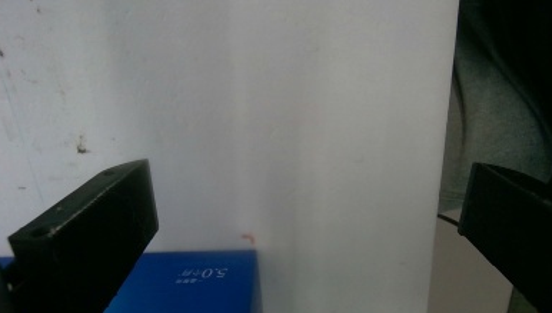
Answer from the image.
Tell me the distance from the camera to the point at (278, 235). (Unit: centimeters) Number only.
23.8
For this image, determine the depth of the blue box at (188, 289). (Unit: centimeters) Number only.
19.8
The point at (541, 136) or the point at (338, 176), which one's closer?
point at (338, 176)
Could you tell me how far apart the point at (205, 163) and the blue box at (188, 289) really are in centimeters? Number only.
8.4
